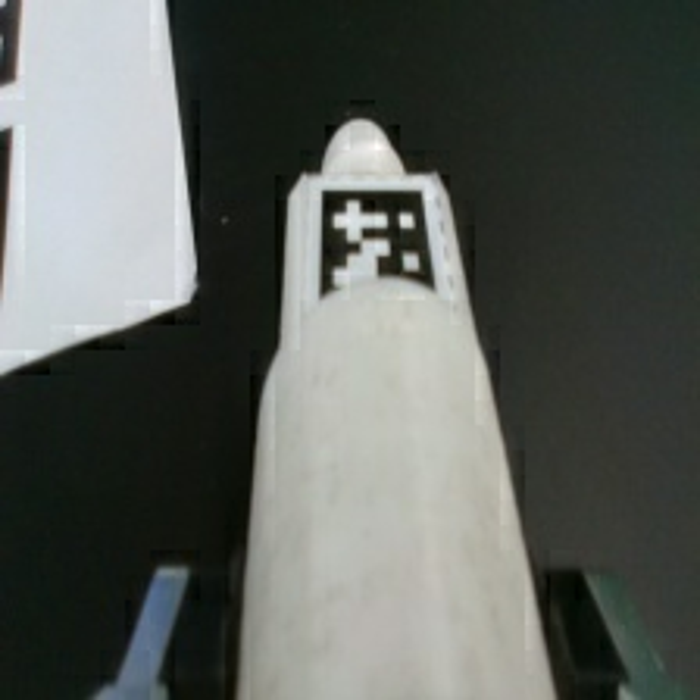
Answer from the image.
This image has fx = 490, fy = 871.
Q: For this image, determine the depth of point <273, 335>. Give it in inches.
A: around 4.9 inches
Q: How distant is point <273, 335> from point <17, 532>, in inches?
A: around 2.3 inches
Q: Where along the depth axis is point <17, 532>, counting from the camera, in inches?
A: around 4.1 inches
Q: how about point <664, 589>, is it farther than 6 inches from the camera
Answer yes or no.
A: no
